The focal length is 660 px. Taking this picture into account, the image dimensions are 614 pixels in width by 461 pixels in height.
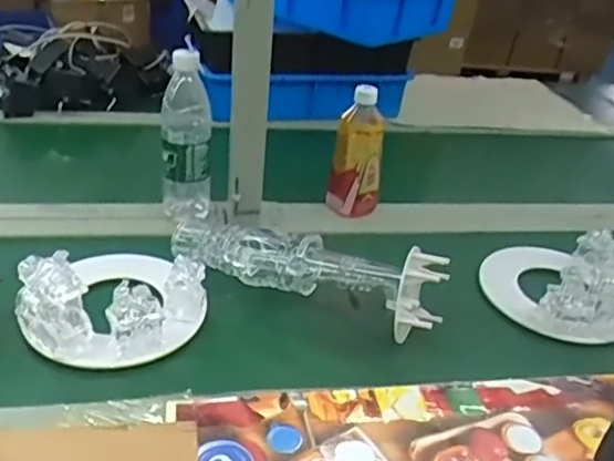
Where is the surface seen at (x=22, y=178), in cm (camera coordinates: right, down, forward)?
(-53.6, -9.7, 123.5)

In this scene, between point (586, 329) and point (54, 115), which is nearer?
point (586, 329)

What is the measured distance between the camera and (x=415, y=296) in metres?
0.732

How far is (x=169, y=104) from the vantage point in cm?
82.3

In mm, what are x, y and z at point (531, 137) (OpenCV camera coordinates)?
(499, -205, 1456)

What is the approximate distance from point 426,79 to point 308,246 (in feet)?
2.427

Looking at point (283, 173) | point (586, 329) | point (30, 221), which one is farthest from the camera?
point (283, 173)

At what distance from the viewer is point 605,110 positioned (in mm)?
1720

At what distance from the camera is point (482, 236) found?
94.0cm

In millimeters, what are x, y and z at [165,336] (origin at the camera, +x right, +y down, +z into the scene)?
(-146, 109, 675)

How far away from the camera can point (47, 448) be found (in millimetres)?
552

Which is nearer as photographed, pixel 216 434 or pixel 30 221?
pixel 216 434

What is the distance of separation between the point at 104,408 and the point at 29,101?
0.691 meters

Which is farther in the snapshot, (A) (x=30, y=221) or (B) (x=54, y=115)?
(B) (x=54, y=115)

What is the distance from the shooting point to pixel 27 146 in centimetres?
119.7

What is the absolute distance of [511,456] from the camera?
0.603 meters

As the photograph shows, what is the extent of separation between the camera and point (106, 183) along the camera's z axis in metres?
1.245

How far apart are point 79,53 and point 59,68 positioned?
0.453 ft

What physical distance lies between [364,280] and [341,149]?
0.790 ft

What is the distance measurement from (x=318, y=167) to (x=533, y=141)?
0.490 m

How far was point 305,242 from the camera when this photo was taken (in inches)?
29.53

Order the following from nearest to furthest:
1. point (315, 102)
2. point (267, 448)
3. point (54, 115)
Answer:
1. point (267, 448)
2. point (54, 115)
3. point (315, 102)
